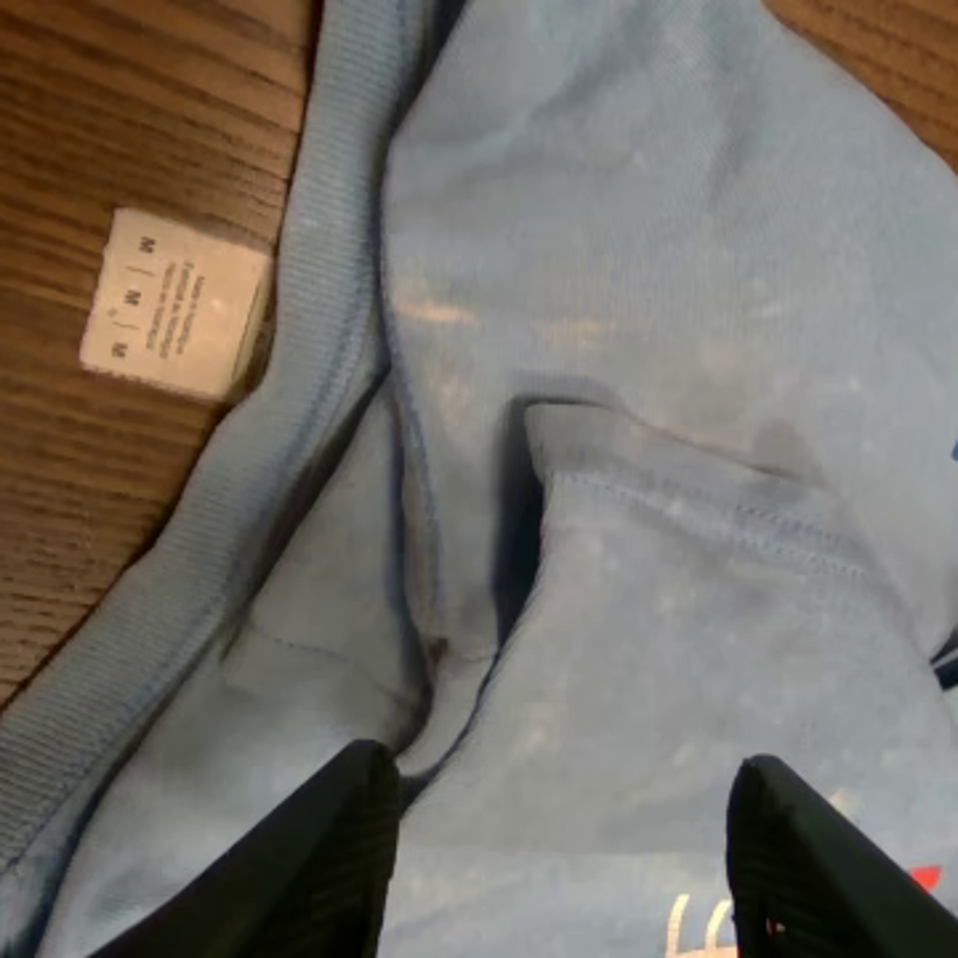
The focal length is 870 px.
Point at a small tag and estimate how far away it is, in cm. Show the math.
Location: (184, 291)
Edge pixels: (157, 386), (197, 232)
Apparent size = √((197 - 157)² + (386 - 232)²) = 159 px
Actual size ≈ 2.6 cm
Depth = focal length · actual size / apparent size = 870 · 2.6 / 159 = 14.2 cm
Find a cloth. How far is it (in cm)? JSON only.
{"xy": [775, 443], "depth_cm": 19.0}
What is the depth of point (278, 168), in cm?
14.1
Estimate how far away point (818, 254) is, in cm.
18.1
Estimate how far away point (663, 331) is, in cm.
17.0
